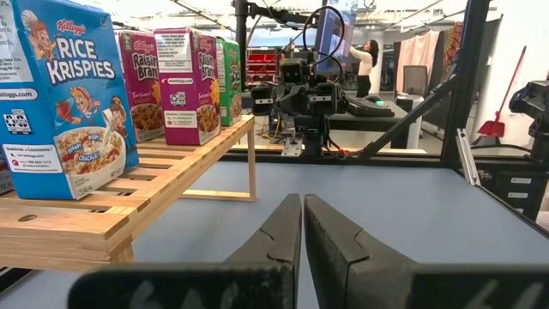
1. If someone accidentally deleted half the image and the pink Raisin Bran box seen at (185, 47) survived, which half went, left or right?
Right
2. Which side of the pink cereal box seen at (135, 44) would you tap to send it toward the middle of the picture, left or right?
Left
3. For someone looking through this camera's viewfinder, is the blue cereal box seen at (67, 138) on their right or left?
Left
